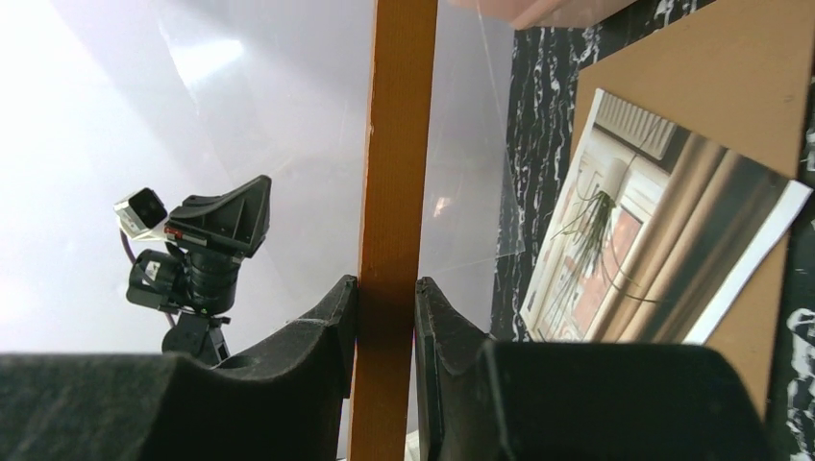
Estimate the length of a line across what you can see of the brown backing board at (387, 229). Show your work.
Actual size ≈ 1.9 cm
Endpoints: (360, 228), (420, 232)
Size in the image = √((420 - 360)² + (232 - 228)²) = 60 px
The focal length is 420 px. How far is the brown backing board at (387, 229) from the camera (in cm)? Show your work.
Distance = focal length × actual size / size in the image = 420 × 1.9 / 60 = 13.3 cm
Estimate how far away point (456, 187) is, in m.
0.847
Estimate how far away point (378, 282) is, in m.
0.137
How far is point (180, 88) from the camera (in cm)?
73.9
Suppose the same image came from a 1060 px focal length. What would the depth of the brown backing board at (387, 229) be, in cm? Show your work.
Distance = focal length × actual size / size in the image = 1060 × 1.9 / 60 = 33.6 cm
